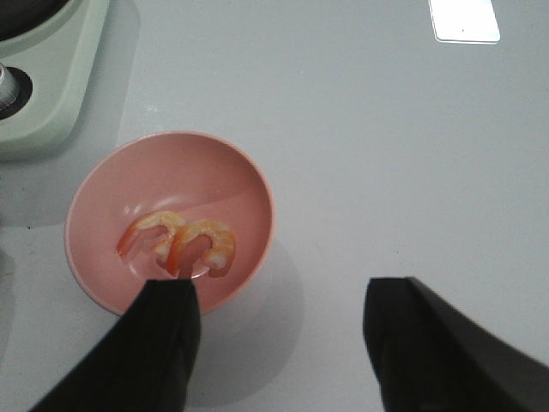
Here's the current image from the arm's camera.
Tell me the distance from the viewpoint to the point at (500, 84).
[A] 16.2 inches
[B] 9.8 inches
[A] 16.2 inches
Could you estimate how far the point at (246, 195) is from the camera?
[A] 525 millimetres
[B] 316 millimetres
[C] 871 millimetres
[B] 316 millimetres
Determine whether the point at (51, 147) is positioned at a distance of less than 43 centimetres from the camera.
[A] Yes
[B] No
[A] Yes
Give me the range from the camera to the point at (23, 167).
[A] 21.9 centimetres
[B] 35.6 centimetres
[B] 35.6 centimetres
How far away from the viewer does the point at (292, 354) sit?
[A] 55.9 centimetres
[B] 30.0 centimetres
[B] 30.0 centimetres
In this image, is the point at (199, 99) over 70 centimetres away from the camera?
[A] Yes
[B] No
[B] No
